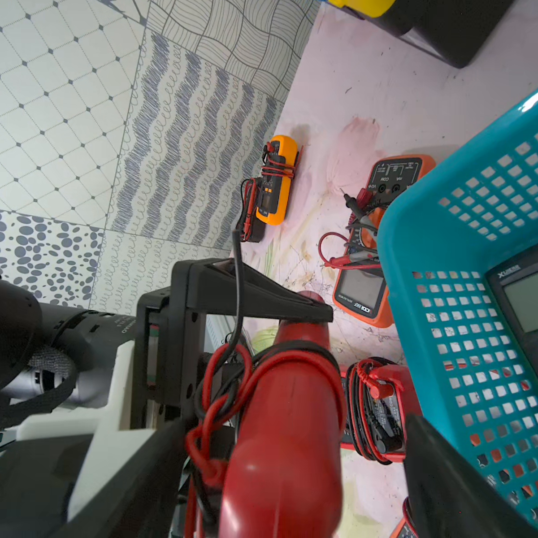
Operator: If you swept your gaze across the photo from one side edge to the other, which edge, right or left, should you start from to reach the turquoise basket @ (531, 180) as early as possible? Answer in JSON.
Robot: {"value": "right"}
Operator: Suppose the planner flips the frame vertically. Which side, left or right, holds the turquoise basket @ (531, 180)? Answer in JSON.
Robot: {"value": "right"}
